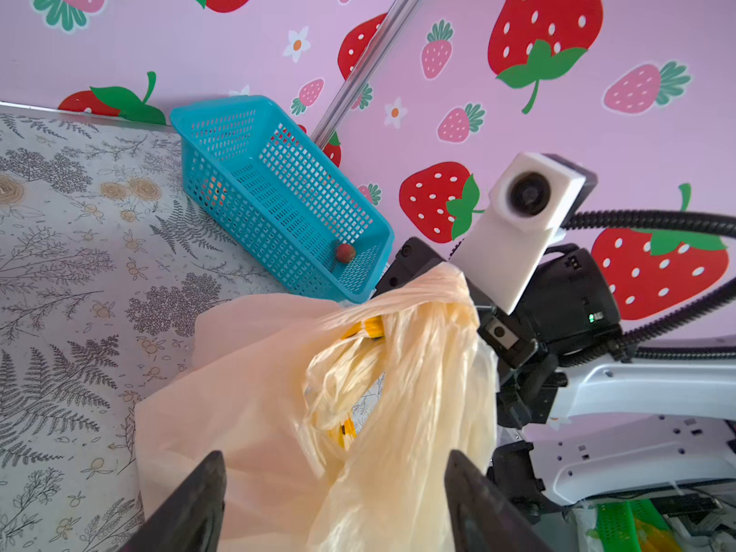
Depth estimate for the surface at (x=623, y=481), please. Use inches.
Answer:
~14.8 in.
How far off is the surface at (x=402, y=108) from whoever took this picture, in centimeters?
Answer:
~75.2 cm.
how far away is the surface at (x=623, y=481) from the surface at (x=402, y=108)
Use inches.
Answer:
~28.7 in.
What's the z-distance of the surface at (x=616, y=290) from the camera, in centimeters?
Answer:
~62.8 cm.
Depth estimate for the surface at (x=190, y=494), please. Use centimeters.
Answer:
~6.8 cm.
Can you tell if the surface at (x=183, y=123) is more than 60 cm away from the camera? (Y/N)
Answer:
N.
